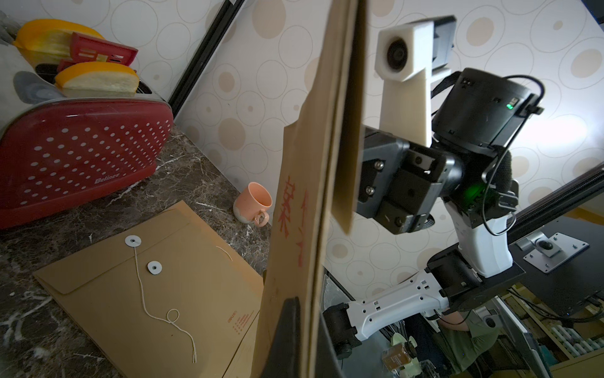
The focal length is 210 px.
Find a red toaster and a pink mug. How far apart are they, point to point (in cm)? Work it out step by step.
Red toaster: at (75, 157), depth ≈ 29.0 cm
Pink mug: at (253, 204), depth ≈ 59.7 cm
Offset across the image ≈ 19.8 cm
Depth offset = 59.7 - 29.0 = 30.7 cm
Distance = √(offset across the image² + depth offset²) = √(19.8² + 30.7²) = 36.5 cm
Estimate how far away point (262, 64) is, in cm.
66.8
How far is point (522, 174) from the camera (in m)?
0.598
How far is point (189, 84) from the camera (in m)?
0.708
